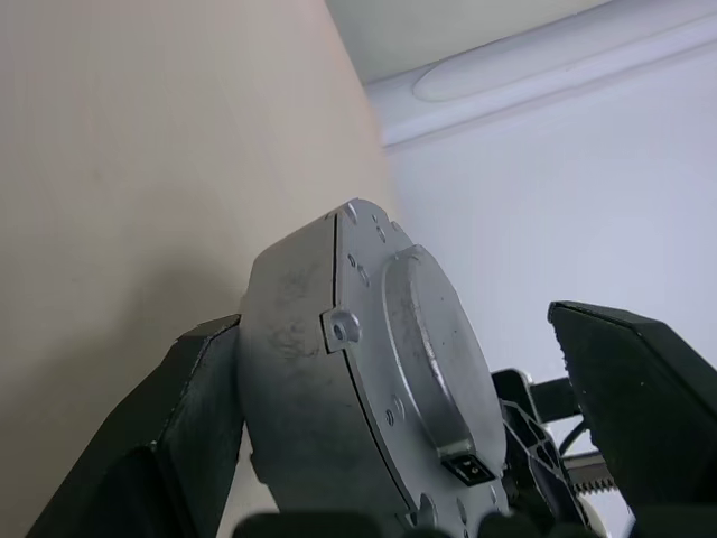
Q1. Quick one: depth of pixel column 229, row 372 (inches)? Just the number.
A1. 3.3

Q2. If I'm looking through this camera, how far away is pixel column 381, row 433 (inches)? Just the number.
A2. 2.8

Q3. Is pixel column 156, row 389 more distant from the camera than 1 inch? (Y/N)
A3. Y

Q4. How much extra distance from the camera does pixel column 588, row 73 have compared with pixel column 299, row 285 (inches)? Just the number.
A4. 34.6

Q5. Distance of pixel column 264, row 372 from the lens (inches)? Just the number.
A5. 3.2

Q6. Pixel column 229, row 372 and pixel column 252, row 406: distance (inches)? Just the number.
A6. 0.3

